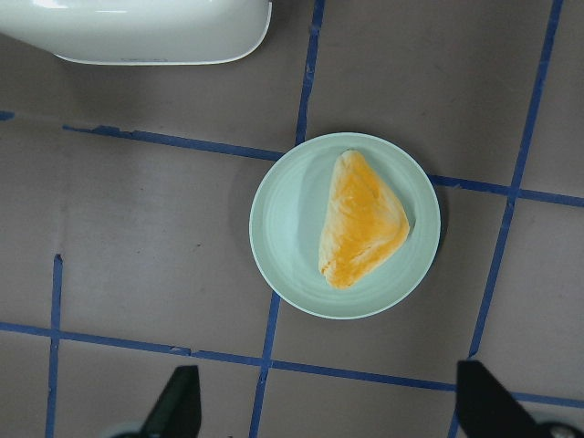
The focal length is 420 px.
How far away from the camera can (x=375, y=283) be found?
18.44 inches

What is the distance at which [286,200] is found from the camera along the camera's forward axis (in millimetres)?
452

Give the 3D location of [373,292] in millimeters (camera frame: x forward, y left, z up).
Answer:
(469, -88, -81)

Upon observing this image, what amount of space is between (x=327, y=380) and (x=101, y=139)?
1.214 feet

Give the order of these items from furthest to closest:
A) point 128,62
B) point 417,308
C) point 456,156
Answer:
point 417,308 > point 456,156 > point 128,62

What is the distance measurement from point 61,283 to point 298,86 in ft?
1.123

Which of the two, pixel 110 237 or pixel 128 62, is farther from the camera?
pixel 110 237

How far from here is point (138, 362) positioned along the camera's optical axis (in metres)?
0.496

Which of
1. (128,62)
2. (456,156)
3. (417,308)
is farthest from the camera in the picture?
(417,308)

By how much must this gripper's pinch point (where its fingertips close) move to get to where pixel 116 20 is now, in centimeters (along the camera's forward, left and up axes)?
(12.0, 12.9, 18.9)

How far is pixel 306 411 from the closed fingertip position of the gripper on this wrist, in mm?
388

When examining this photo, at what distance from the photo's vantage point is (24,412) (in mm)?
508

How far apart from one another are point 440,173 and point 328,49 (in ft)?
0.576

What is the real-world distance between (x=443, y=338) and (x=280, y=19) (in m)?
0.393

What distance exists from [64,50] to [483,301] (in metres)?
0.495

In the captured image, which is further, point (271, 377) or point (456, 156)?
point (271, 377)

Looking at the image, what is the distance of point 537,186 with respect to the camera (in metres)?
0.460

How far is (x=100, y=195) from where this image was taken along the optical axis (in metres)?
0.460

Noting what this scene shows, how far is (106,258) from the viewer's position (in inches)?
18.62

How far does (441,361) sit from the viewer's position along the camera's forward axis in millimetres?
497

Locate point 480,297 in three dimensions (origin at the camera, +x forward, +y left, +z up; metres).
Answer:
(0.482, -0.212, -0.089)

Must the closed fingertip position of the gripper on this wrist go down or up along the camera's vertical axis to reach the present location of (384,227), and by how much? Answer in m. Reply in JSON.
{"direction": "up", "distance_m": 0.049}

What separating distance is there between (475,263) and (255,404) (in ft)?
0.998

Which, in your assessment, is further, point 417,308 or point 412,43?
point 417,308

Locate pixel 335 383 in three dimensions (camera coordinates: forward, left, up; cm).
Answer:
(50.2, -4.9, -19.5)

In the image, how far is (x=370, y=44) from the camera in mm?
432

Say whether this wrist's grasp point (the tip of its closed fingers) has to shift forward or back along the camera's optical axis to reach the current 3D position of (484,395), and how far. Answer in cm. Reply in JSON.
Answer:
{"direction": "back", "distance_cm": 3.6}
